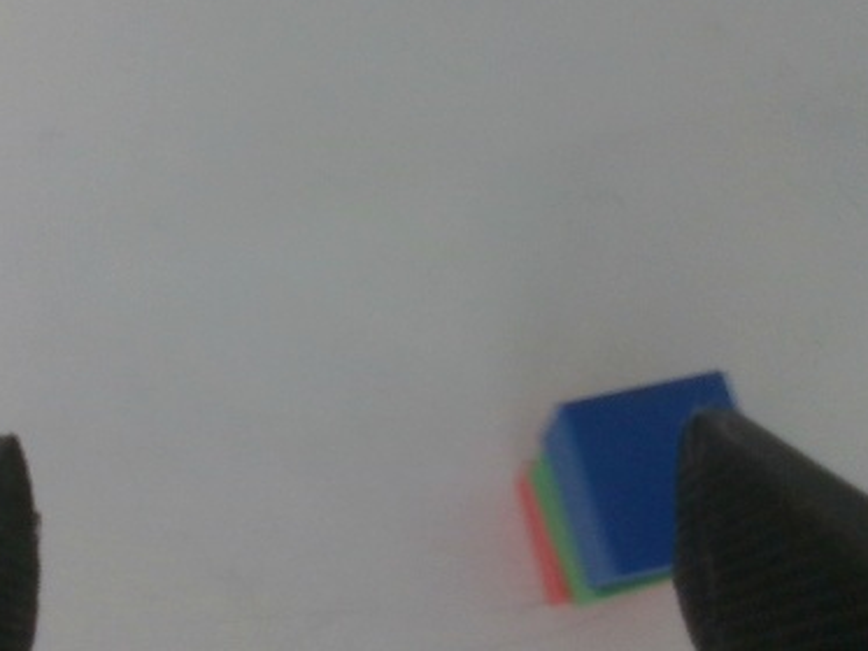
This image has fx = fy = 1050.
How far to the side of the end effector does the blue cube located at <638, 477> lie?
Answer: right: 3.3 in
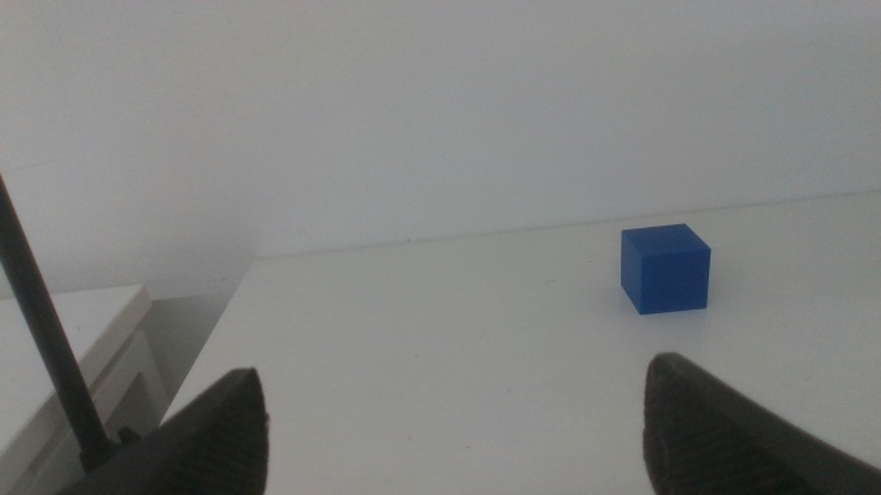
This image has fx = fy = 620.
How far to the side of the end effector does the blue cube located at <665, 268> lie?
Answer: right: 6.4 in
